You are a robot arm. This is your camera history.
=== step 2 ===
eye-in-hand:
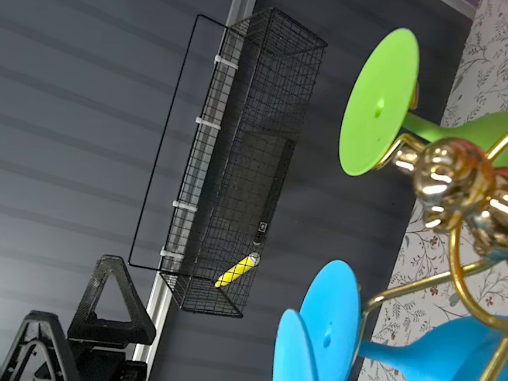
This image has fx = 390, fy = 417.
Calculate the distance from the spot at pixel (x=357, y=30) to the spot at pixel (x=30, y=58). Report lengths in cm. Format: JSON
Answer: {"result_cm": 49.1}
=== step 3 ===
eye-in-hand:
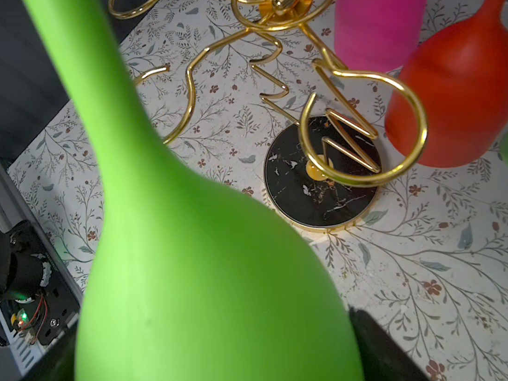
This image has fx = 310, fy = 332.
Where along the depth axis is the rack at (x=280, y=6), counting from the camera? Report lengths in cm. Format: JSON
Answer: {"result_cm": 17.5}
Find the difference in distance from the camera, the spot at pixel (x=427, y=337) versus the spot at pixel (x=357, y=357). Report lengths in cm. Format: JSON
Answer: {"result_cm": 29.3}
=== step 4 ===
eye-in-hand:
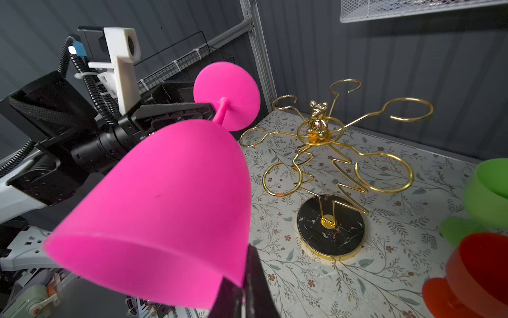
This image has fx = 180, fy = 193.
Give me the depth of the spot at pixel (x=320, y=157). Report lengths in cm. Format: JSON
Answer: {"result_cm": 62.7}
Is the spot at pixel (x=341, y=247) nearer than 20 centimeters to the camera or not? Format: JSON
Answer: {"result": false}
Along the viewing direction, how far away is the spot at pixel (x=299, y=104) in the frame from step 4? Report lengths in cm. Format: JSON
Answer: {"result_cm": 85.4}
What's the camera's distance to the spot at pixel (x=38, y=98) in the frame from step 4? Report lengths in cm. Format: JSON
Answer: {"result_cm": 17.7}
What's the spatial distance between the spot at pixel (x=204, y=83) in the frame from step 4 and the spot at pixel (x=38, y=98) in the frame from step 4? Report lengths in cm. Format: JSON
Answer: {"result_cm": 17.8}
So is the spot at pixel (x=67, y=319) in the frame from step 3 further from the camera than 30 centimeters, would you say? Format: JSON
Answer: {"result": true}
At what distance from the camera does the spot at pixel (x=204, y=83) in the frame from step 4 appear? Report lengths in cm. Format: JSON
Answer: {"result_cm": 19.1}
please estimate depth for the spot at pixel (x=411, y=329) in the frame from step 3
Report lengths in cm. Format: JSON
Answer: {"result_cm": 37.3}
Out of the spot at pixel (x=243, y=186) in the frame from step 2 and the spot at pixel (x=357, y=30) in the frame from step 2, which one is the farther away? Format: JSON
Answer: {"result": "spot at pixel (x=357, y=30) in the frame from step 2"}
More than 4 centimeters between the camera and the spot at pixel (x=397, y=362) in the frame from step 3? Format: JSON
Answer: {"result": true}
